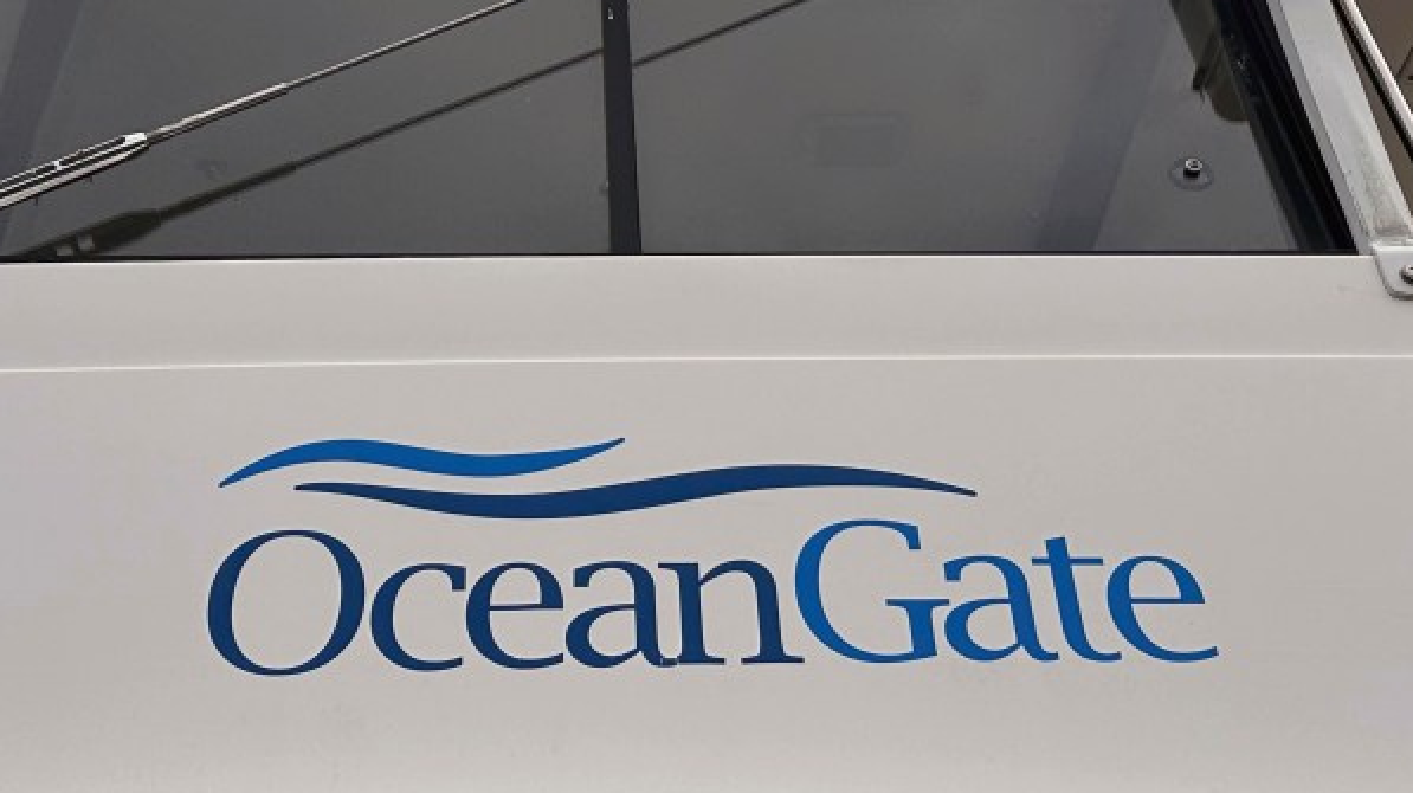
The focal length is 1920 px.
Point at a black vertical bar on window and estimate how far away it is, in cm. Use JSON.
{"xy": [616, 72], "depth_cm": 175.0}
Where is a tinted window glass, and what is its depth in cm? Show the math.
Location: (943, 100)
Opposite edges: (635, 86), (1250, 114)
Apparent span = sqrt((1250 - 635)**2 + (114 - 86)**2) = 616 px
Real span ~ 56.7 cm
Distance = focal length * real span / apparent span = 1920 * 56.7 / 616 = 176.7 cm
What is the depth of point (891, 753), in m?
1.274
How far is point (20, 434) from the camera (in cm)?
144.7
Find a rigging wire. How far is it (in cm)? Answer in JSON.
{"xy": [488, 10], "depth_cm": 165.3}
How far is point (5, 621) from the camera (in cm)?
134.7
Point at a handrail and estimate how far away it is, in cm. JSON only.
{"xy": [1407, 126], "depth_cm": 164.2}
